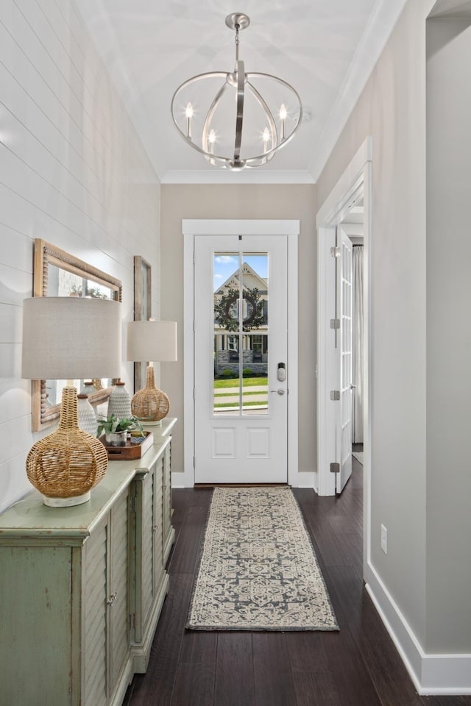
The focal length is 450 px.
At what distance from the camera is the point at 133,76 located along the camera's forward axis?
2.64 m

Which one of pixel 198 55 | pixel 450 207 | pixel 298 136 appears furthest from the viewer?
pixel 298 136

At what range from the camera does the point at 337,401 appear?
387 centimetres

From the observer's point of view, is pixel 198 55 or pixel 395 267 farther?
pixel 198 55

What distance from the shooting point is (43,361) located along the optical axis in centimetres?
126

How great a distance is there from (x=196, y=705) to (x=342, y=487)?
106 inches

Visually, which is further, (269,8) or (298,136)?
(298,136)

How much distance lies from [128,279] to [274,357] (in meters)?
1.69

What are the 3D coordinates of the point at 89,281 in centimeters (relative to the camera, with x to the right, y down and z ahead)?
(-68, -33, 211)

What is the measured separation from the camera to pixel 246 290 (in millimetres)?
4137

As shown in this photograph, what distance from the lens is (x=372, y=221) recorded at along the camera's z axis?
2.39 metres

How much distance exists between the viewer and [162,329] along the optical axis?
272cm

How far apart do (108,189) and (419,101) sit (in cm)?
158

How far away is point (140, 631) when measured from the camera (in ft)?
5.93

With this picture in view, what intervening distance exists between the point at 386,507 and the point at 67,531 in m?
1.58

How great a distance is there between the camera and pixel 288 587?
243 centimetres

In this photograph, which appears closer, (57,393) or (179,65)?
(57,393)

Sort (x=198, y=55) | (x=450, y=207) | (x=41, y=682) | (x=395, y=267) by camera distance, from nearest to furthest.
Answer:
(x=41, y=682) → (x=450, y=207) → (x=395, y=267) → (x=198, y=55)

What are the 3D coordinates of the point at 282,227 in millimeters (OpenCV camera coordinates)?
(424, -1137, 4109)

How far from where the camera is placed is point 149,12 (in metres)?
2.14

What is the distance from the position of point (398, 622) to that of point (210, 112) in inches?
96.1

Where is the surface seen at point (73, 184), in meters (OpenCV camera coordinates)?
(-0.69, -0.72, 1.93)

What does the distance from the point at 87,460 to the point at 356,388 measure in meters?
5.01
